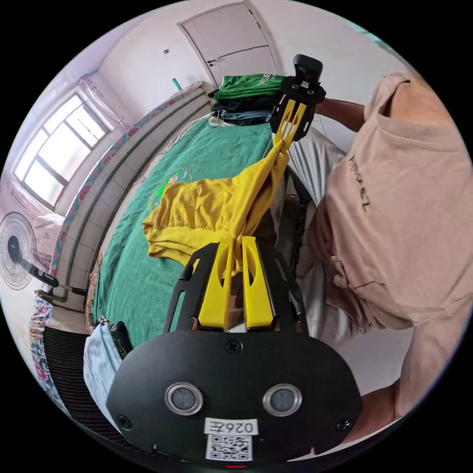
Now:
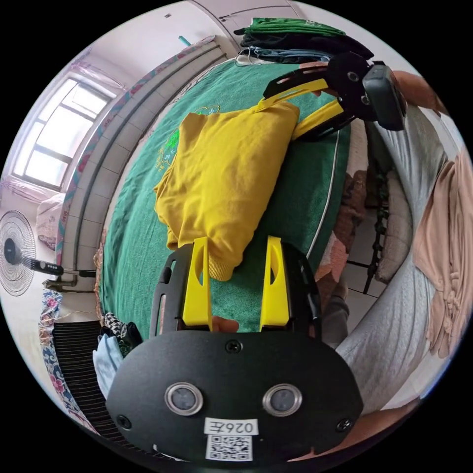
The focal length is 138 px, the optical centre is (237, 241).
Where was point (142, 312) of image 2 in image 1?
[132, 311]
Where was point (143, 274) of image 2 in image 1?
[136, 283]
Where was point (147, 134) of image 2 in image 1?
[140, 178]
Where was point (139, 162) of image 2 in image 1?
[134, 202]
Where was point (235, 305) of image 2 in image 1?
hidden
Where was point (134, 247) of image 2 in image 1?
[129, 265]
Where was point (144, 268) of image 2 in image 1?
[137, 279]
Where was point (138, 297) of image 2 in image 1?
[130, 301]
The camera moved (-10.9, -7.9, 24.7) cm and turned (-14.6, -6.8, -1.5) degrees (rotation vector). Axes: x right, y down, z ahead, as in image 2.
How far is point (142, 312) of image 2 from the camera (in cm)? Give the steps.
Same point in image 1: (132, 311)
Lens distortion: too large to triangulate
Depth by eye ≈ 41.9 cm
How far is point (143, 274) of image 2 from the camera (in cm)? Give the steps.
Same point in image 1: (136, 283)
Lens distortion: too large to triangulate
Depth by eye ≈ 43.3 cm
